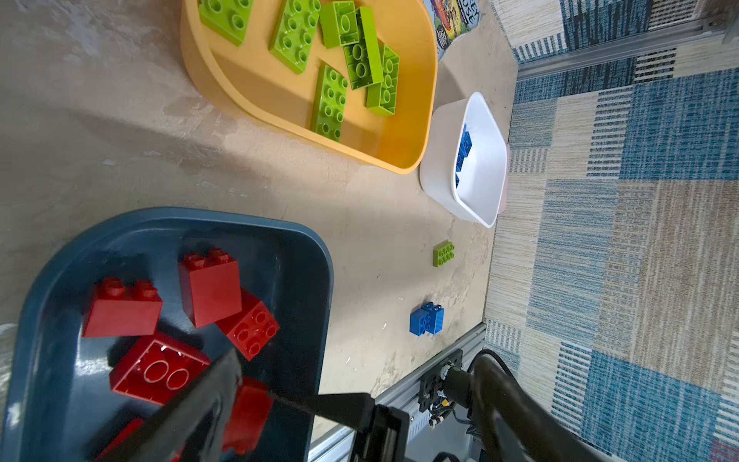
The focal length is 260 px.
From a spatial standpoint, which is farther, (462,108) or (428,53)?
(462,108)

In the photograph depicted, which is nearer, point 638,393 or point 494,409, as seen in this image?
point 494,409

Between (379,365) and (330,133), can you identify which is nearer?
(330,133)

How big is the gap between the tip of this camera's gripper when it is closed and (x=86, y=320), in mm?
154

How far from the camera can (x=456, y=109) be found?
1.256ft

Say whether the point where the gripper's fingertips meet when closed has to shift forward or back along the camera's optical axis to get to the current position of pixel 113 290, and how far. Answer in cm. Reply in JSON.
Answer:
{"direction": "forward", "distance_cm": 5.0}

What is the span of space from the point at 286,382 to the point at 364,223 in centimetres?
17.9

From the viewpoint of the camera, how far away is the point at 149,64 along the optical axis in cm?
16.6

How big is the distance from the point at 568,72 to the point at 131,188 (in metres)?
0.974

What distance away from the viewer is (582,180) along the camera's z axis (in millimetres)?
669

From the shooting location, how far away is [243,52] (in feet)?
0.657

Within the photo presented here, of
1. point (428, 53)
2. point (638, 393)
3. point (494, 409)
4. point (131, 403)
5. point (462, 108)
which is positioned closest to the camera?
point (494, 409)

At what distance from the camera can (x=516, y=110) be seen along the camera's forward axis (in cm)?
78.1

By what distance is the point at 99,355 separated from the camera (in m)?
0.162

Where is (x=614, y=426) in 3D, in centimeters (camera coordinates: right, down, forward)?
(59.2, 43.7, 59.6)

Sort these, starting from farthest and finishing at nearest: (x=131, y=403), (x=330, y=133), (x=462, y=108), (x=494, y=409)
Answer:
(x=462, y=108) → (x=330, y=133) → (x=131, y=403) → (x=494, y=409)

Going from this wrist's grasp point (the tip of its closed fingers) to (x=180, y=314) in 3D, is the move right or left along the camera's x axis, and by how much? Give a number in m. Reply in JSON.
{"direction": "left", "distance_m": 0.132}

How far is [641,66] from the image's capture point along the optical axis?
61.5 cm

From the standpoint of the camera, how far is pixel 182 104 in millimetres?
180

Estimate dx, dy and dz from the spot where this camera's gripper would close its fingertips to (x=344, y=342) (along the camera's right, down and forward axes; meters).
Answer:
(-0.018, 0.088, 0.228)

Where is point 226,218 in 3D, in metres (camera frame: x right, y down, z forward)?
(-0.074, -0.004, 0.145)

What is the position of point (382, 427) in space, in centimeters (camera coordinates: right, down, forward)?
(1.7, 13.4, 18.2)

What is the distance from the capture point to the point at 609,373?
60.6 centimetres

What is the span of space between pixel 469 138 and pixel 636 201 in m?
0.467

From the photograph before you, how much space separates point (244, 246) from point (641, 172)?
857 millimetres

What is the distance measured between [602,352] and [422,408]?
477mm

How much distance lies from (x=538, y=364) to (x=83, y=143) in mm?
941
